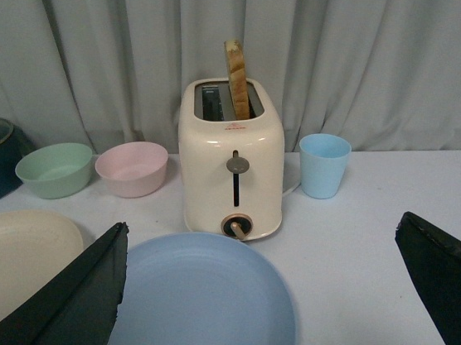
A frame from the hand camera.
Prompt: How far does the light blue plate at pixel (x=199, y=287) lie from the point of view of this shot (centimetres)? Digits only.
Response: 37.2

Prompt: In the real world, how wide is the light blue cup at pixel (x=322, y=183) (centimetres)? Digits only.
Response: 6.6

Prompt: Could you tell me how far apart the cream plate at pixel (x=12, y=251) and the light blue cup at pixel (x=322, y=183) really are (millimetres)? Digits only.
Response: 438

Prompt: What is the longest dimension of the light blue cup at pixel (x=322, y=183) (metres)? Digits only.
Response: 0.101

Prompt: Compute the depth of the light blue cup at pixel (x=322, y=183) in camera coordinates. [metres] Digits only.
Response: 0.496

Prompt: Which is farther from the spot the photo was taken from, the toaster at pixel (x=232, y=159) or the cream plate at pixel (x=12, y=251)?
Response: cream plate

